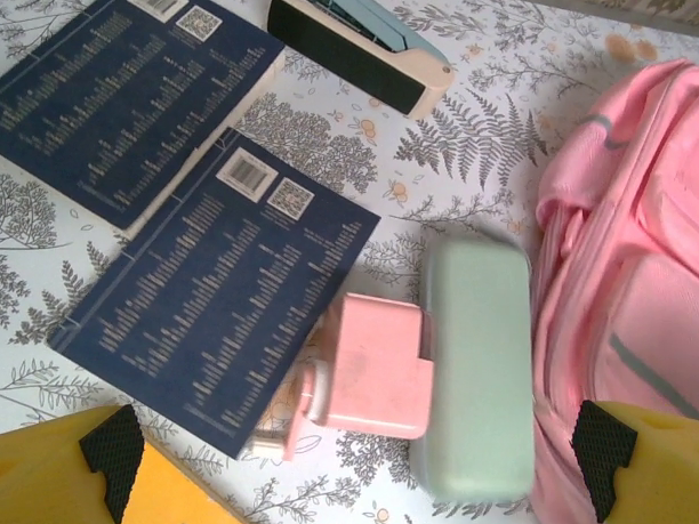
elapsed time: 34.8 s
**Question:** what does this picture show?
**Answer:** it shows a tabletop with a patterned cover holding notebooks, a stapler, a pink pencil sharpener with a crank, a green case and a pink backpack, with yellow and black gripper fingers at the bottom edge.

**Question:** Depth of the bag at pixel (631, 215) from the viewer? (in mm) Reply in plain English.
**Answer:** I'd estimate 336 millimeters.

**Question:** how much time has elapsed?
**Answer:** 34.8 s have elapsed.

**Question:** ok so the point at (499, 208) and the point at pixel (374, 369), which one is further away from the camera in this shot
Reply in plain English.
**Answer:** That would be the point at (499, 208).

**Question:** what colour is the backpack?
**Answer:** it's pink.

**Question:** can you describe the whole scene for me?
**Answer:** several school or office items are laid out on a white surface printed with plants and ferns. two dark blue books with printed columns of text and codes lie on the left, with a stapler at the top and a pink crank device next to a pale green case near the middle. a pink backpack fills the right side, and yellow gripper fingers with black pads poke in at the bottom corners.

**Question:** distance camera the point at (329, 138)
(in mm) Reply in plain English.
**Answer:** Looks like 351 millimeters.

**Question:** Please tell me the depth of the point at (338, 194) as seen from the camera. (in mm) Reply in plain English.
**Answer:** Somewhere near 335 millimeters.

